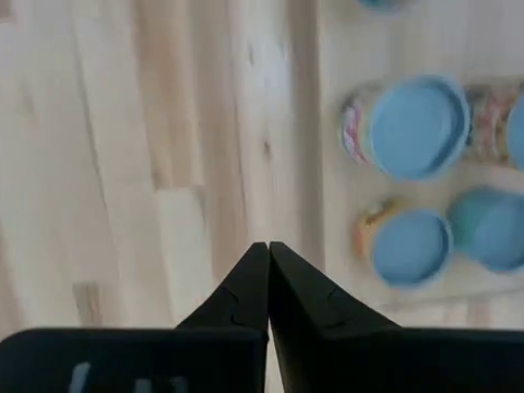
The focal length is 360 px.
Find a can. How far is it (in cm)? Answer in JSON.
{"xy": [402, 234], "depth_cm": 26.4}
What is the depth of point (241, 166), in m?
0.314
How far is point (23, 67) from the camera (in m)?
0.277
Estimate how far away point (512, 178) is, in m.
0.335
